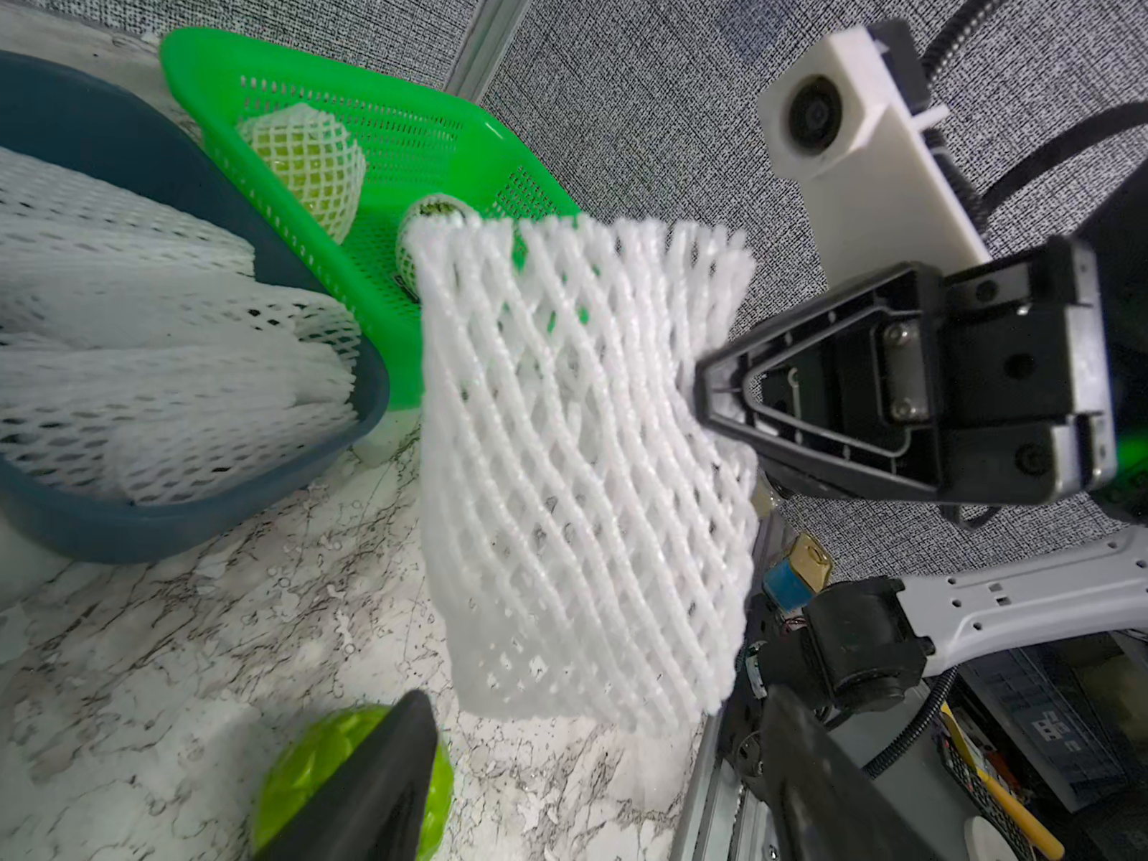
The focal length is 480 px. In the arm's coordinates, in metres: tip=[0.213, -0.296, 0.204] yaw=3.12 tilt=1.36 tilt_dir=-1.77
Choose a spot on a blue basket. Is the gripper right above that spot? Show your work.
Blue basket: at (31, 105)
Spot straight below the gripper: (291, 857)
Offset right in the picture ≈ -0.253 m
Offset up in the picture ≈ 0.255 m
Picture right, in the arm's axes = (cos(yaw), sin(yaw)) = (cos(3.12), sin(3.12)) = (-1.000, 0.022)
Picture up, in the arm's axes = (-sin(yaw), cos(yaw)) = (-0.022, -1.000)
Move = offset right × picture right + offset up × picture up = -0.253 × (-1.000, 0.022) + 0.255 × (-0.022, -1.000) = (0.247, -0.261) m
New position = tip + move = (0.213, -0.296) + (0.247, -0.261) = (0.460, -0.557) m
Distance to move = √(0.247² + (-0.261)²) = 0.359 m
Lined up (within 0.02 m)? 0.359 ≥ 0.02, so no
